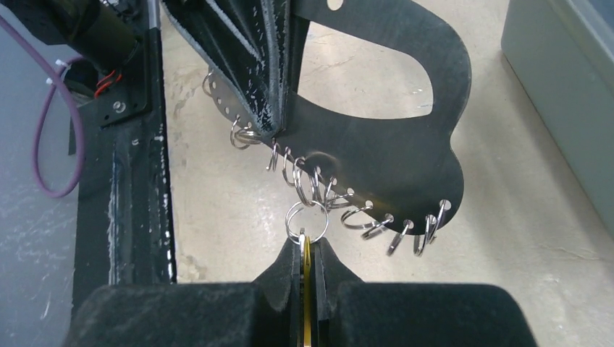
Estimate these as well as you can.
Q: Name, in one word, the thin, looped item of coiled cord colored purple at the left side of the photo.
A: cable
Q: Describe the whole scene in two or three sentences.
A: A dark, flat plate with a large cutout and a row of small holes along its edge is held by a black gripper, with shiny metal rings hanging from many of the holes. Another black gripper reaches up from the bottom of the view, with a ring at its tip. Below is a pale, worn surface, with a purple cable and a black rail on the left and a grey box-like object on the right.
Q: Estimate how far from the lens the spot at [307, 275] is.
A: about 91 mm
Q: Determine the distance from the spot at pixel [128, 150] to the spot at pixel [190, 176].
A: about 91 mm
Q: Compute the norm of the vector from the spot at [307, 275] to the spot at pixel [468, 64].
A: about 83 mm
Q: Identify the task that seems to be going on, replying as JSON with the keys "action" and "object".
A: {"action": "handling or picking", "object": "metal ring"}
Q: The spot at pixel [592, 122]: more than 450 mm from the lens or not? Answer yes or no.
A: no
